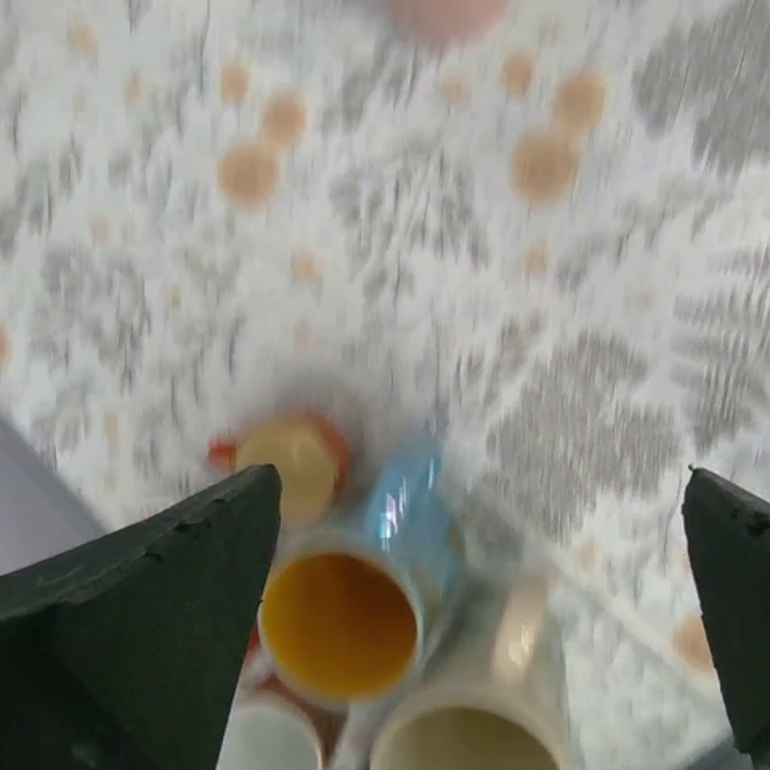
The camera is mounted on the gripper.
Q: What's the physical length of the mug at x=361, y=586? No need to be exact.
A: Roughly 125 mm
Q: How wide does the mug at x=361, y=586 measure? No need to be exact.
A: Roughly 79 mm
